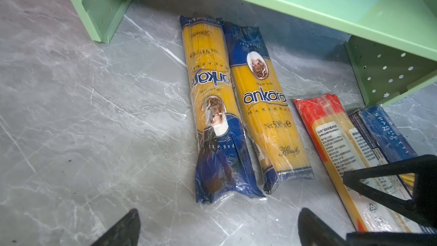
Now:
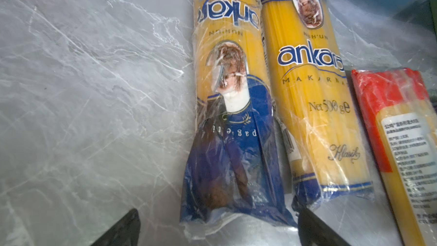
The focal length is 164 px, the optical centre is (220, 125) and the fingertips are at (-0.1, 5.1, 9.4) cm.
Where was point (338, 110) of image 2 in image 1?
[282, 126]
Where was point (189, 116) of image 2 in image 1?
[193, 142]
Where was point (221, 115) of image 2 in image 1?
[213, 138]
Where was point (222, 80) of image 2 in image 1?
[211, 118]
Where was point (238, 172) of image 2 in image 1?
[226, 168]
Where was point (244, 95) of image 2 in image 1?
[225, 125]
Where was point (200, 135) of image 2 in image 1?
[202, 151]
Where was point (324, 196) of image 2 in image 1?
[279, 178]
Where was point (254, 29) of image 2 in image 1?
[227, 85]
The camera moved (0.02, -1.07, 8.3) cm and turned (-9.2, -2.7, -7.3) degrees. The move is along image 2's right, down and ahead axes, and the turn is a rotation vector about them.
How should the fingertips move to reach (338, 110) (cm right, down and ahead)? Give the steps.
Match in image 1: (282, 126)
Lens distortion: small
With the camera's turn undone = (282, 126) rotated by (9.2, 2.7, 7.3) degrees = (293, 108)
Shift in x = 293 - 338 = -45 px
Pixels from centre = 293 - 220 = 73 px
Depth = (focal length * move right - pixels from centre * move ahead) / shift = (164 * 0.02 - 73 * 8.3) / (-45) = (3.28 - 605.9) / (-45) = -602.62 / (-45) = 13.4 cm
Right of the camera = (x - centre x) * depth / focal length = (338 - 220) * 13.4 / 164 = 9.6 cm
Down from the camera = (y - centre y) * depth / focal length = (110 - 125) * 13.4 / 164 = -1.2 cm
Offset = (right, down, depth) - fingertips = (9.6, -1.2, 13.4) - (-0.1, 5.1, 9.4) = (9.7, -6.3, 4.0) cm
Is that point where the fingertips would close? no
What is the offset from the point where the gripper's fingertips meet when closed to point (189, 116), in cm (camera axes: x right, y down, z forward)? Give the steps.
Match in image 1: (193, 142)
Lens distortion: small
With the camera's turn undone = (193, 142) rotated by (9.2, 2.7, 7.3) degrees = (201, 113)
Shift in x = 201 - 189 = 12 px
Pixels from centre = 201 - 220 = -19 px
Depth = (focal length * move right - pixels from centre * move ahead) / shift = (164 * 0.02 - (-19) * 8.3) / 12 = (3.28 - (-157.7)) / 12 = 160.98 / 12 = 13.4 cm
Right of the camera = (x - centre x) * depth / focal length = (189 - 220) * 13.4 / 164 = -2.5 cm
Down from the camera = (y - centre y) * depth / focal length = (116 - 125) * 13.4 / 164 = -0.7 cm
Offset = (right, down, depth) - fingertips = (-2.5, -0.7, 13.4) - (-0.1, 5.1, 9.4) = (-2.4, -5.8, 4.0) cm
Is that point where the fingertips would close? no
